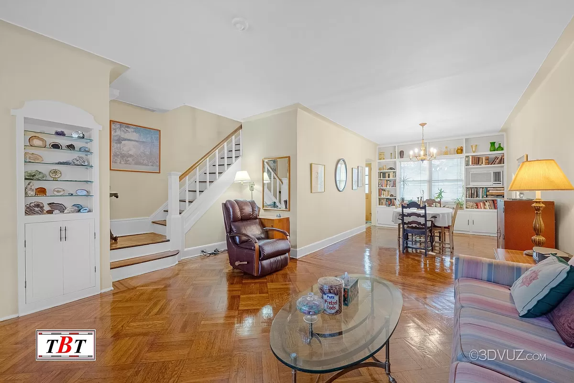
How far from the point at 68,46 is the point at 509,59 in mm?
4856

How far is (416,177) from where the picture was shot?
7.51 m

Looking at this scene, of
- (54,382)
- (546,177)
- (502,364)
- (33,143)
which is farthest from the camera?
(33,143)

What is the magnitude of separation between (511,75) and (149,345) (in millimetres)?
4966

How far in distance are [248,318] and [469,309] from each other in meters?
1.78

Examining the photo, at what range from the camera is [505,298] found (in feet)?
5.74

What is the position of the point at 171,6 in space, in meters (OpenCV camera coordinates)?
(-0.95, -1.52, 2.08)

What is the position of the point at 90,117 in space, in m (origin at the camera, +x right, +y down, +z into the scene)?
(-2.26, -0.85, 2.92)

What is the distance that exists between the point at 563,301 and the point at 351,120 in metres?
4.47

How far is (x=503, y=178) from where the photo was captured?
6.36 metres

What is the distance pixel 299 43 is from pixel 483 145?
6.59 metres

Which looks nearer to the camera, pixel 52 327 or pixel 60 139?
pixel 52 327

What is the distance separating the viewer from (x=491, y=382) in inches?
39.1

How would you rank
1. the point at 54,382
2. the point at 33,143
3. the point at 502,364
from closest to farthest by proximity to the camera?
the point at 502,364, the point at 54,382, the point at 33,143

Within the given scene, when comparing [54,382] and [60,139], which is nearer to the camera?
[54,382]

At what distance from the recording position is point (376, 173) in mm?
8062

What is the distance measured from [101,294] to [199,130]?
4.12 m

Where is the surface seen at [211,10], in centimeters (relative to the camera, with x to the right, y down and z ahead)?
(-64, -152, 212)

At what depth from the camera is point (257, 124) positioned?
5.20m

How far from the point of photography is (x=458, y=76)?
10.7 ft

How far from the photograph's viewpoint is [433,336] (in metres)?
2.11

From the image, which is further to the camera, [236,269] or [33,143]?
[236,269]

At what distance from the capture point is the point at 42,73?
260cm
